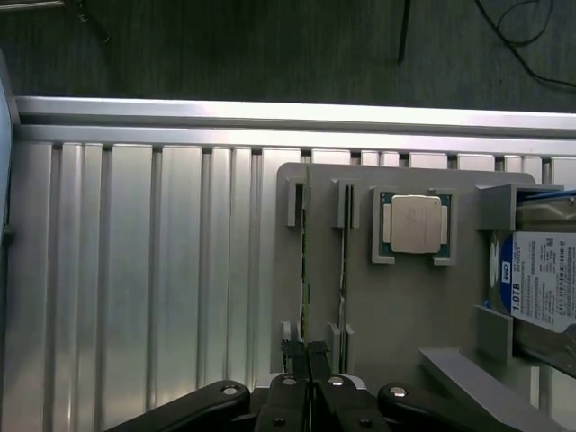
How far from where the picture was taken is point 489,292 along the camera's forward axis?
273mm

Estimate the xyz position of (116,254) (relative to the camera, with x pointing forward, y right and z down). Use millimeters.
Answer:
(279, -135, 27)

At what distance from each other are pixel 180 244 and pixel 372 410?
22.2 centimetres

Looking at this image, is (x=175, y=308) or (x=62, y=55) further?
(x=62, y=55)

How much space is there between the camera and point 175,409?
0.089 meters

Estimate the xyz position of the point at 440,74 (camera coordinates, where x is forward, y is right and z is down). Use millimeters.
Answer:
(1165, 508, -484)

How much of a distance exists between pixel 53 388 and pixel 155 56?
109.8 centimetres

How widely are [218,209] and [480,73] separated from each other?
1.229m

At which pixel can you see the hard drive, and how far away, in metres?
(544,283), 0.216 metres

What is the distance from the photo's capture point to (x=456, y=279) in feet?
0.910

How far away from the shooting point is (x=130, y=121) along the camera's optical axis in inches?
11.37

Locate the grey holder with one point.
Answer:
[406, 333]

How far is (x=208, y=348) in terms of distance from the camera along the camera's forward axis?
28.0 centimetres

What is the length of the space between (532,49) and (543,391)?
130.5 centimetres

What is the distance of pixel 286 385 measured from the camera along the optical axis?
105 mm

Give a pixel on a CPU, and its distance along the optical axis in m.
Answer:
[417, 224], 0.264 m

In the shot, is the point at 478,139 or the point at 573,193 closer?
the point at 573,193

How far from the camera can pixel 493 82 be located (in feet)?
3.848

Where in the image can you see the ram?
(306, 262)

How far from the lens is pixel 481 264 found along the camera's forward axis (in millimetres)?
278
